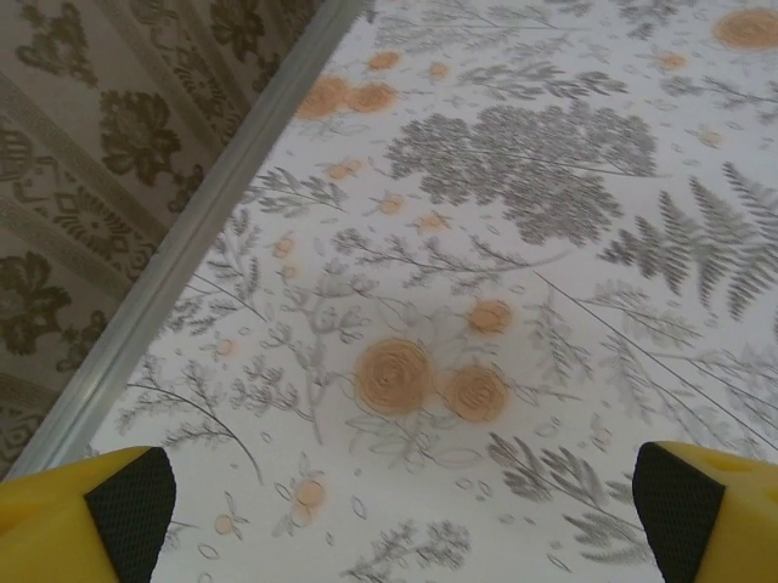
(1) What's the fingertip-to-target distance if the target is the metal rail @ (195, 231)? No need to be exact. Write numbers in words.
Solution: Twenty-seven centimetres.
